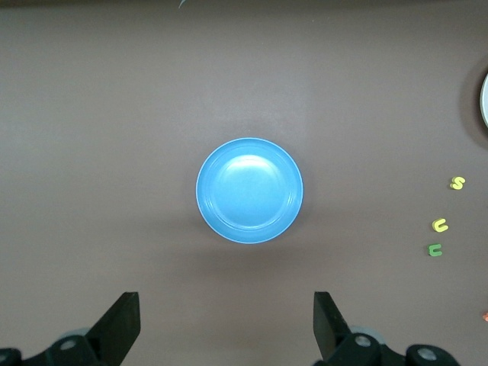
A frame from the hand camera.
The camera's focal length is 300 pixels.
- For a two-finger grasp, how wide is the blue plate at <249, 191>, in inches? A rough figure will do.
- 8 in
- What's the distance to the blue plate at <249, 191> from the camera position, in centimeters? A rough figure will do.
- 57 cm
